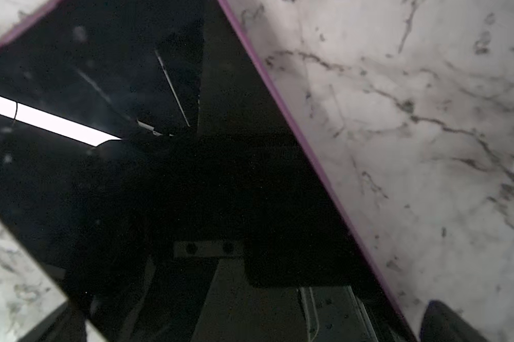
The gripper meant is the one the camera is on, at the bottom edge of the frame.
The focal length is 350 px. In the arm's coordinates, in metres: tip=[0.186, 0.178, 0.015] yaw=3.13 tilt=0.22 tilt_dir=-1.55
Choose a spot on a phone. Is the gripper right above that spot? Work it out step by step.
Phone: at (115, 128)
Spot straight below the gripper: (251, 317)
Offset right in the picture ≈ -0.032 m
Offset up in the picture ≈ 0.052 m
Picture right, in the arm's axes = (cos(yaw), sin(yaw)) = (cos(3.13), sin(3.13)) = (-1.000, 0.012)
Picture up, in the arm's axes = (-sin(yaw), cos(yaw)) = (-0.012, -1.000)
Move = offset right × picture right + offset up × picture up = -0.032 × (-1.000, 0.012) + 0.052 × (-0.012, -1.000) = (0.031, -0.052) m
Target = tip + move = (0.186, 0.178) + (0.031, -0.052) = (0.217, 0.126) m
Length of the move = √(0.031² + (-0.052)²) = 0.061 m
Lined up (within 0.02 m)? 0.061 ≥ 0.02, so no
